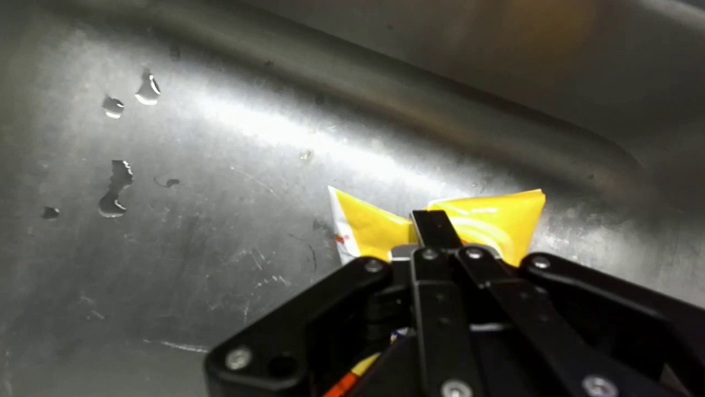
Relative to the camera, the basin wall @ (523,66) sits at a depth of 18.4 centimetres.
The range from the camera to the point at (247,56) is 22.4 centimetres.
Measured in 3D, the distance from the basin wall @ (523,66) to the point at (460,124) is 4.8 centimetres.
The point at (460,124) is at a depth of 22.4 centimetres.
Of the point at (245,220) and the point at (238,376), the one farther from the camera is the point at (245,220).
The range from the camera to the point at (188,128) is 22.2 centimetres.
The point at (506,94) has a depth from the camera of 21.0 centimetres.
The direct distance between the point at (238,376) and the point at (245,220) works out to 14.5 centimetres.
